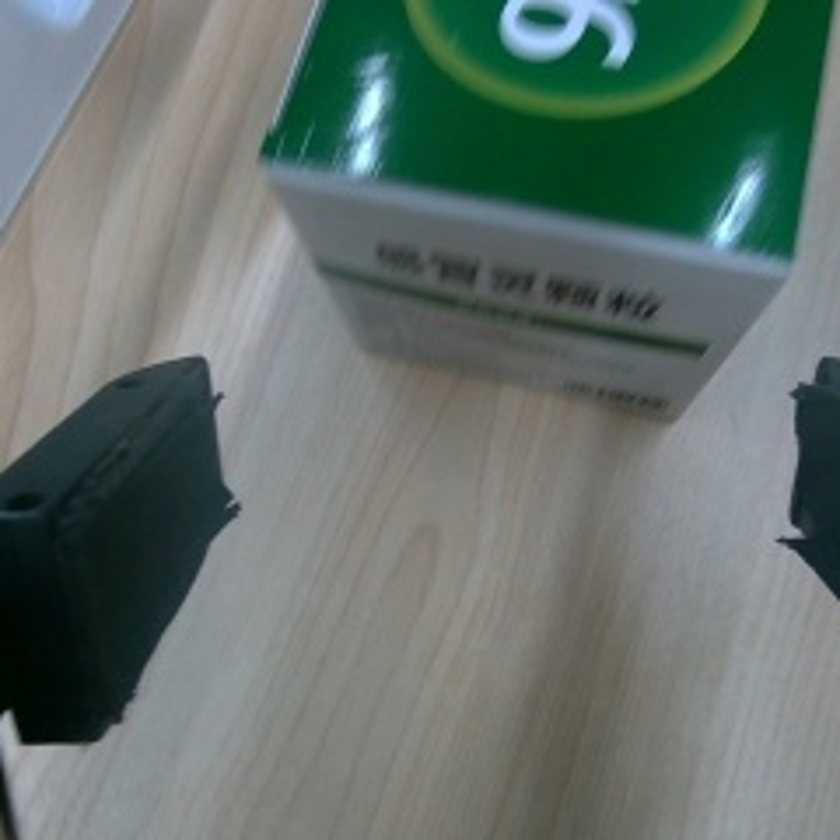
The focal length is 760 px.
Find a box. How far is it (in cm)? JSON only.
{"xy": [558, 173], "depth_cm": 10.5}
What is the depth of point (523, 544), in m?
0.166
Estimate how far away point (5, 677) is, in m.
0.073
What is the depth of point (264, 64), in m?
0.205
